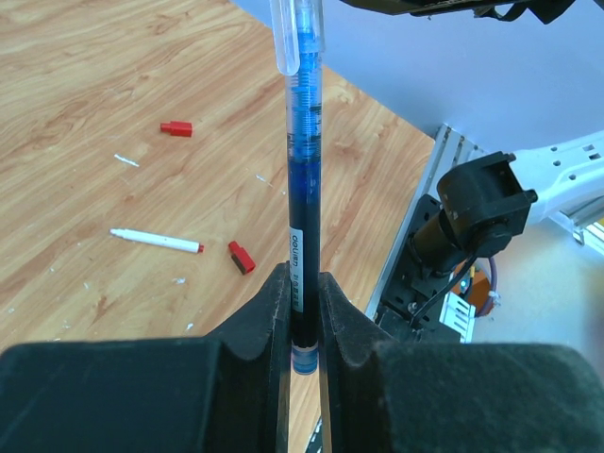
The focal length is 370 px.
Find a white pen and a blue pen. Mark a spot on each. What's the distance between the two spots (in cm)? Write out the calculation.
White pen: pixel (139, 236), depth ≈ 33.4 cm
Blue pen: pixel (296, 18), depth ≈ 8.7 cm
Gap in the image plane ≈ 16.1 cm
Depth gap = 33.4 - 8.7 = 24.7 cm
Distance = √(gap in the image plane² + depth gap²) = √(16.1² + 24.7²) = 29.5 cm
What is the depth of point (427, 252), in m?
0.425
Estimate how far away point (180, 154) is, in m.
0.408
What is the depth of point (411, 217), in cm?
49.9
